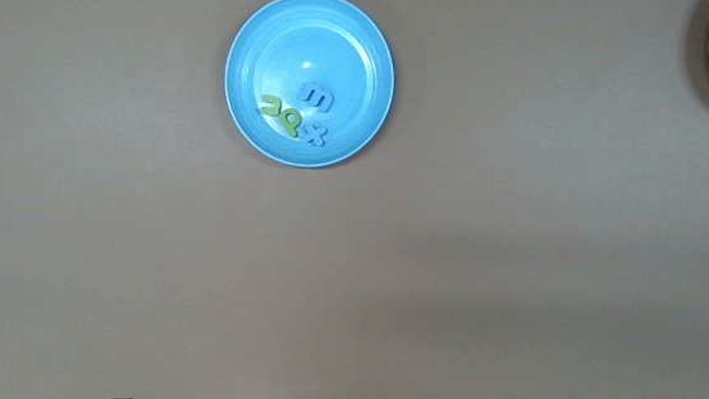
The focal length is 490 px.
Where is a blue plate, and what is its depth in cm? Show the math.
Position in the image: (310, 76)
Edges: (226, 79), (393, 79)
Span in the image = 393 - 226 = 167 px
Physical span ~ 19.8 cm
Depth = focal length * physical span / span in the image = 490 * 19.8 / 167 = 58.1 cm
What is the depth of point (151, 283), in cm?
63.4
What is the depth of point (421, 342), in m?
0.638
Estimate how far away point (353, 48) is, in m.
0.580
